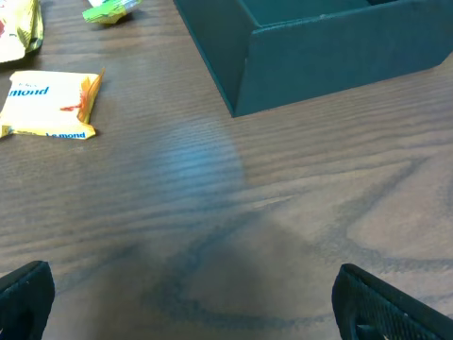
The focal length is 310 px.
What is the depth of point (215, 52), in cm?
24.2
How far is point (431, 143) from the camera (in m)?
0.234
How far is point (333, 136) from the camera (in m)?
0.236
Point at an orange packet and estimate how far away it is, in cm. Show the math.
Position in the image: (45, 107)
Opposite edges: (3, 106), (91, 109)
Size in the image = √((91 - 3)² + (109 - 106)²) = 88 px
Actual size ≈ 6.1 cm
Distance = focal length × actual size / size in the image = 310 × 6.1 / 88 = 21.5 cm
